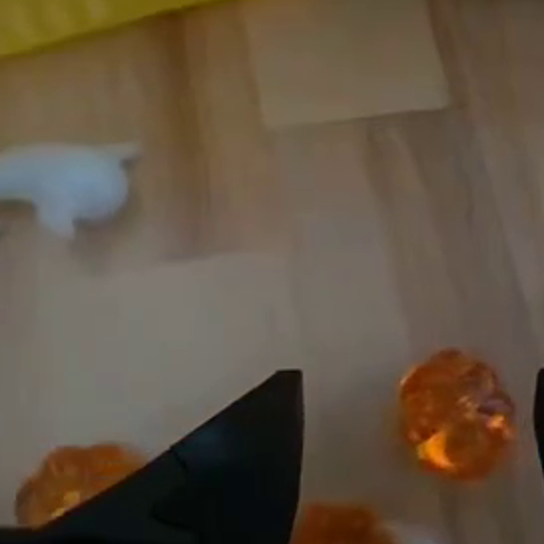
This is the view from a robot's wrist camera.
[request] I'm curious how wide the small round orange trinket at pixel (455, 401) is.
1: 8 cm
2: 2 cm
3: 4 cm
[reply] 2: 2 cm
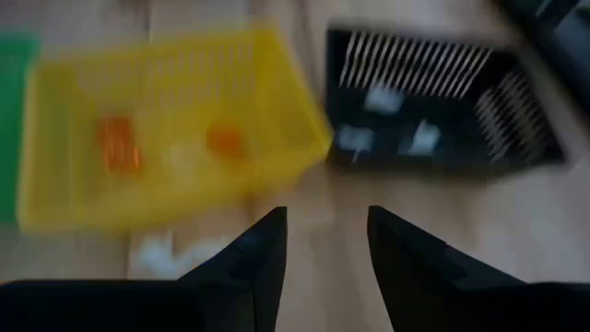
[request] I'm curious how wide the yellow tray at pixel (185, 84) is.
1: 15 cm
2: 7 cm
[reply] 1: 15 cm
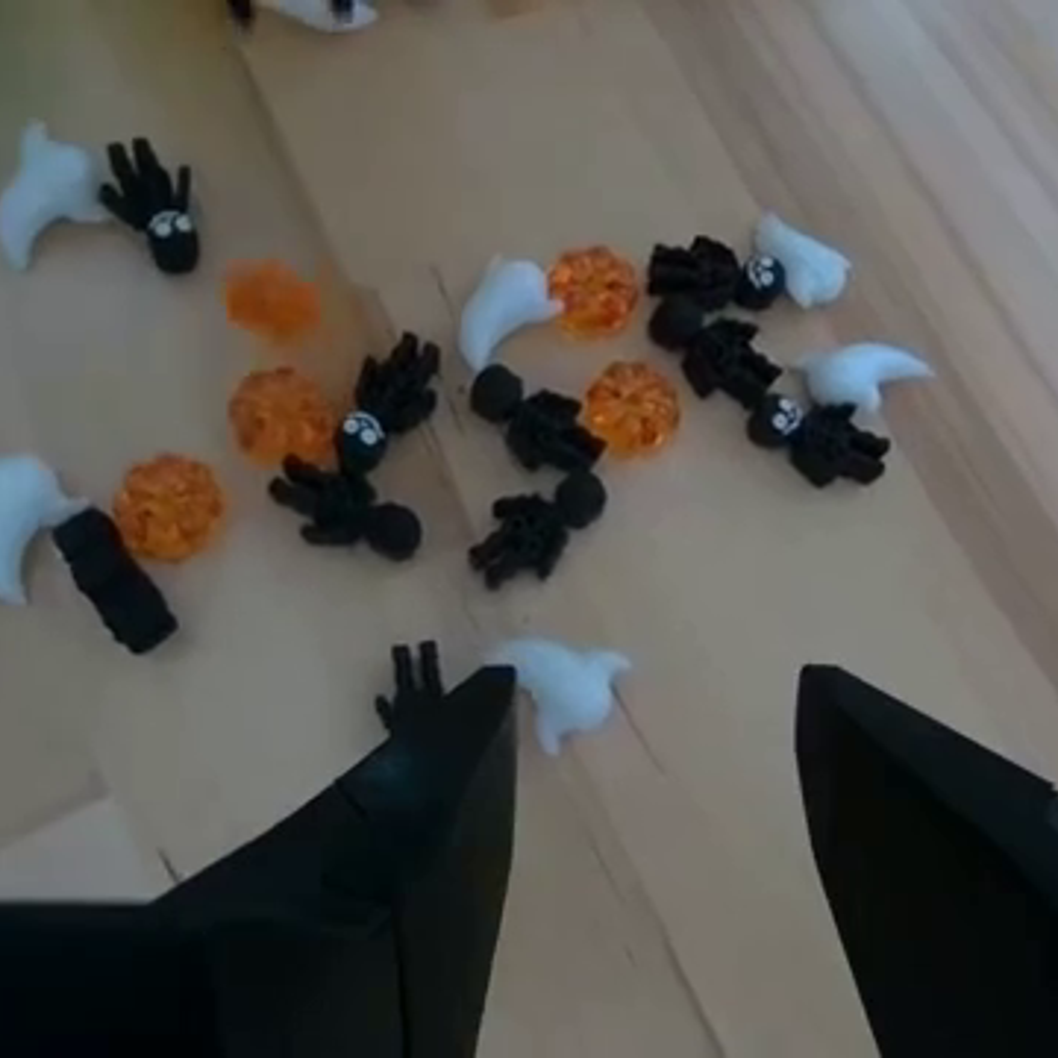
[request] I'm curious how wide the orange pumpkin trinket at pixel (166, 509) is.
1: 2 cm
2: 1 cm
[reply] 1: 2 cm
